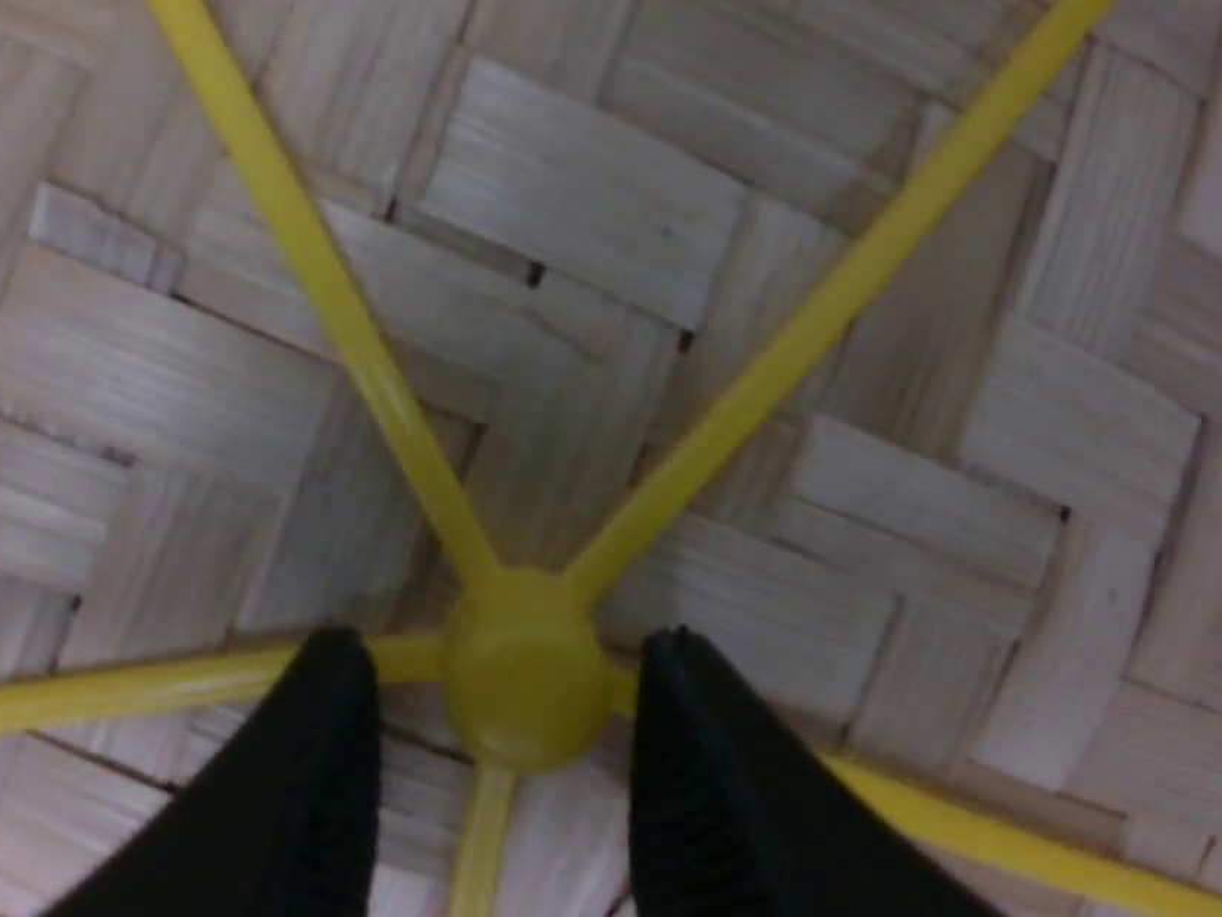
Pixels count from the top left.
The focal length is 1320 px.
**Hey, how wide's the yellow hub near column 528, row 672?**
1.4 centimeters

